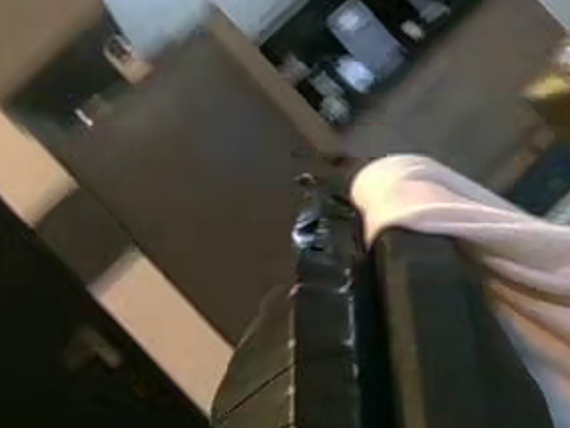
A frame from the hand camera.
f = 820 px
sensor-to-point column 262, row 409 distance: 7 centimetres
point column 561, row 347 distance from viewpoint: 9 centimetres
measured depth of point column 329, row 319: 8 centimetres
